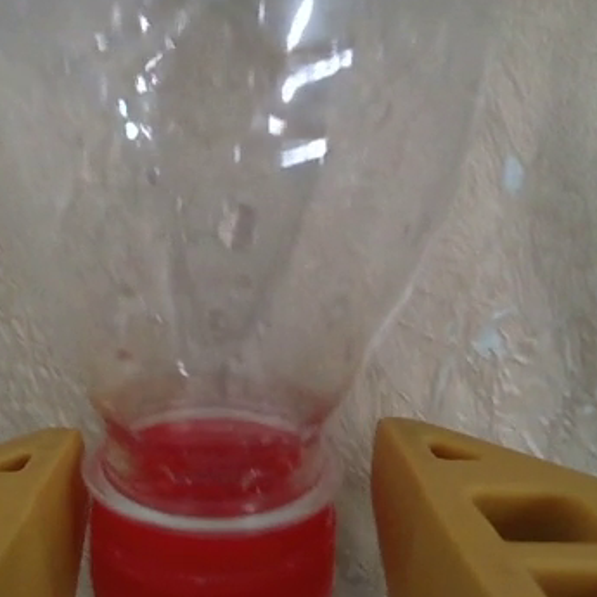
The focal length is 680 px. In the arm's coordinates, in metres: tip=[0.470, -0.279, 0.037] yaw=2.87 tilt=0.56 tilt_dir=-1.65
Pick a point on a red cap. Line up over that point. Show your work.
Red cap: at (153, 573)
Spot straight below the gripper: (223, 451)
Error right in the picture ≈ -0.006 m
Error up in the picture ≈ -0.008 m
Picture right, in the arm's axes = (cos(yaw), sin(yaw)) = (cos(2.87), sin(2.87)) = (-0.963, 0.268)
Picture up, in the arm's axes = (-sin(yaw), cos(yaw)) = (-0.268, -0.963)
Move = error right * picture right + error up * picture up = -0.006 * (-0.963, 0.268) + (-0.008) * (-0.268, -0.963) = (0.008, 0.006) m
Goal = tip + move = (0.470, -0.279) + (0.008, 0.006) = (0.478, -0.273) m
Length of the move = sqrt(0.008^2 + 0.006^2) = 0.010 m
Lined up before the move (within 0.02 m)? 0.010 < 0.02, so yes
